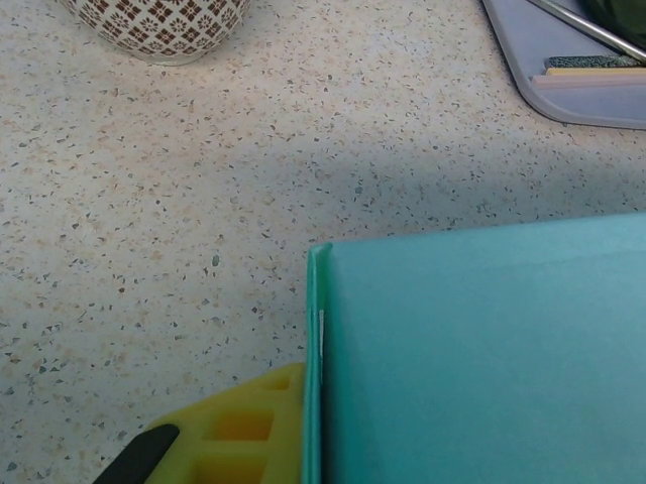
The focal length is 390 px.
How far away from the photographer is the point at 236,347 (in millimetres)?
168

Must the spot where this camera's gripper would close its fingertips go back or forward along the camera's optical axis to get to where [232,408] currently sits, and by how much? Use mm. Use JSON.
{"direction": "back", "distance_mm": 24}

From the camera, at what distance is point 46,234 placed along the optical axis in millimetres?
172

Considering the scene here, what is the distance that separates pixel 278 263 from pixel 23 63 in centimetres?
17.5

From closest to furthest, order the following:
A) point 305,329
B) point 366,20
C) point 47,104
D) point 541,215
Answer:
point 305,329
point 47,104
point 541,215
point 366,20

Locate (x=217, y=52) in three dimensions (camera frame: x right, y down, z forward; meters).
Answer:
(-0.064, -0.115, 0.238)

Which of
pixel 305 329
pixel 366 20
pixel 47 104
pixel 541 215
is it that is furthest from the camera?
pixel 366 20

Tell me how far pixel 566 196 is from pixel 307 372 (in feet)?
0.77

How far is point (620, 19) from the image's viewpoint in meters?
0.32

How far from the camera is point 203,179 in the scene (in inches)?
7.84

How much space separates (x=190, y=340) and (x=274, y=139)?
11.6 centimetres

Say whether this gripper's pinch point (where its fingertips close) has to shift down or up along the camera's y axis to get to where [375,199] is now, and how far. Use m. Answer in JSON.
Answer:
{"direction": "up", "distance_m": 0.057}

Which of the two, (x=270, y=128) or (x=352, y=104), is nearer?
(x=270, y=128)

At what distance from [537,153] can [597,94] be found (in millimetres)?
91

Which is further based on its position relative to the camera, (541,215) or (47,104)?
(541,215)

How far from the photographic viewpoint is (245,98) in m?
0.23

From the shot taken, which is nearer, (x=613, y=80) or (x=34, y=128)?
(x=34, y=128)

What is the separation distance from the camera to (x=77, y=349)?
155mm

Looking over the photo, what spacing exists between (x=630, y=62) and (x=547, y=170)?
15.5 centimetres

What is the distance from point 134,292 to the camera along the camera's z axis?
0.554 ft

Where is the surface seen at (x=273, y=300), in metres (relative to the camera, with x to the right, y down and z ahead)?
(-0.023, 0.027, 0.180)

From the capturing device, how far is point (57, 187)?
0.18 metres

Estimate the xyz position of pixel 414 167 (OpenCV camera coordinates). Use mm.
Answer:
(54, -43, 231)

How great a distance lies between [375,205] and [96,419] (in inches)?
6.24

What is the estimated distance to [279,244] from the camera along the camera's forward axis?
19.2 cm

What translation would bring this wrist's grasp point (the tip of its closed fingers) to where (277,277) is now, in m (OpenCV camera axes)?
(-0.023, -0.017, 0.092)

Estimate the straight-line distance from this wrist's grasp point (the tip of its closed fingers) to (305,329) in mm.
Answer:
85
